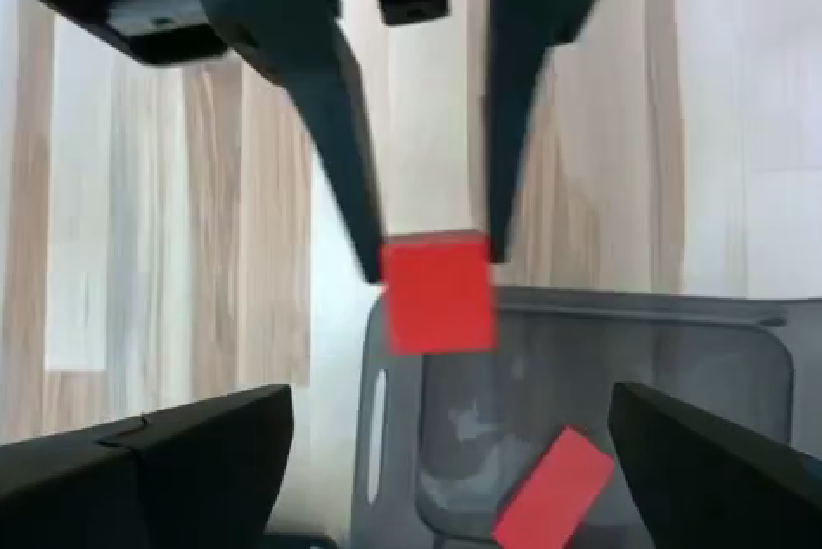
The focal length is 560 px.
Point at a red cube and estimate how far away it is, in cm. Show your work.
Position in the image: (438, 293)
Edge pixels: (385, 296), (491, 289)
Size in pixels = √((491 - 385)² + (296 - 289)²) = 106 px
True size ≈ 2.9 cm
Depth = focal length × true size / size in pixels = 560 × 2.9 / 106 = 15.3 cm
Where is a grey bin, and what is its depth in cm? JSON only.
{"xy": [809, 348], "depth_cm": 26.0}
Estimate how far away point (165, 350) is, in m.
0.326
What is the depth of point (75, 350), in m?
0.338
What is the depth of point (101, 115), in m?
0.342
